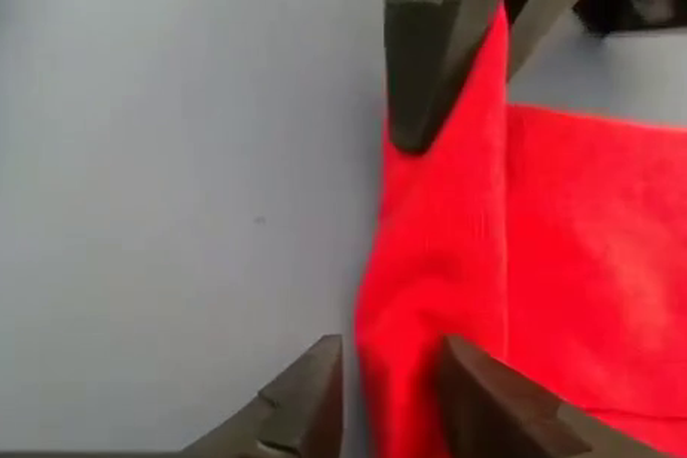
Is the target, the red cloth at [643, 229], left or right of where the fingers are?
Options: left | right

right

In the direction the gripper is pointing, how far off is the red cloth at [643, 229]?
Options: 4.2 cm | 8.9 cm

4.2 cm

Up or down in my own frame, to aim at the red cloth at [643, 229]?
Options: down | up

up

